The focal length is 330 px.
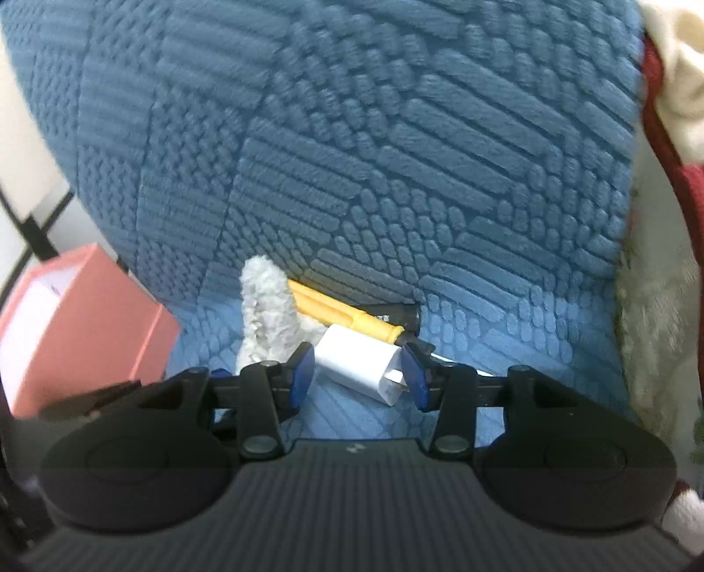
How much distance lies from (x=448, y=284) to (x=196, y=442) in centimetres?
16.5

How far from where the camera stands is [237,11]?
9.3cm

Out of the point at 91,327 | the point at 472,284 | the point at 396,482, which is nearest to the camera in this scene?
the point at 396,482

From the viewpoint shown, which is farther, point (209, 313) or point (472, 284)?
point (209, 313)

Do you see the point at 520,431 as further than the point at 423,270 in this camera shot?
No

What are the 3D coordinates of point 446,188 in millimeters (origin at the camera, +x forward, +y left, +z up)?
(143, -42, 41)

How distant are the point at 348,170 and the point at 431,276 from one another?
0.264ft

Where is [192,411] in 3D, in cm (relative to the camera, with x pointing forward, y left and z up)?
(6.4, 3.8, -3.1)

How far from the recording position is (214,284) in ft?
0.78

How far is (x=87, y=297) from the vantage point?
0.750ft

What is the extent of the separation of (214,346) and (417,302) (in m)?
0.19

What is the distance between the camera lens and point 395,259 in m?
0.18

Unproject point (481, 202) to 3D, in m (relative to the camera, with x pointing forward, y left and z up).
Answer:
(0.145, -0.060, 0.035)

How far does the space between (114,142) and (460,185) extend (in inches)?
7.71

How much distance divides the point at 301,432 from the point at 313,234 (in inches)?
5.82

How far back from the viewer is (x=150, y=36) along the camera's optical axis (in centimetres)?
9.8

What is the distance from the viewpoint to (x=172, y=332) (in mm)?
319

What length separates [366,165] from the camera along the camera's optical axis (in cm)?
14.3

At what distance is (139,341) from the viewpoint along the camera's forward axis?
0.927ft

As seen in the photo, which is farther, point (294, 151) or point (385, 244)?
point (385, 244)

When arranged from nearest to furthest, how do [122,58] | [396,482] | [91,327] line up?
[396,482], [122,58], [91,327]

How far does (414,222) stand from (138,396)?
0.14 metres

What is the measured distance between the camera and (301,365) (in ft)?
0.35
